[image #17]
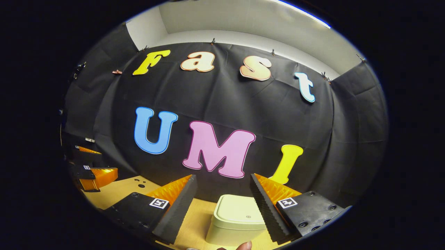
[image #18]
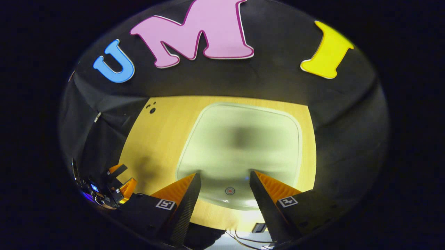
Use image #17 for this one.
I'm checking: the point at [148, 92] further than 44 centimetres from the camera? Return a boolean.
True

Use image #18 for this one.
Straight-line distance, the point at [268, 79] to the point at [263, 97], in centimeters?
Around 16.5 centimetres, point to point.

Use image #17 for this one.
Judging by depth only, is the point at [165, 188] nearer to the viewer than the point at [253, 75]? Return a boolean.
True

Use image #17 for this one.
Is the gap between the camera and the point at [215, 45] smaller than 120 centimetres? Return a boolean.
True

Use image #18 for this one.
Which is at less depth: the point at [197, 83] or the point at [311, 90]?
The point at [311, 90], I think.

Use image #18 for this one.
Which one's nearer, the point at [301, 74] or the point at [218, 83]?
The closer one is the point at [301, 74].

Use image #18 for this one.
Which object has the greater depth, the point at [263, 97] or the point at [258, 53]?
The point at [263, 97] lies farther out.

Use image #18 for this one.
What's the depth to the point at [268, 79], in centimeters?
Roughly 34.5 centimetres from the viewpoint.

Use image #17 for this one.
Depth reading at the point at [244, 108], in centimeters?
Around 57.9 centimetres.

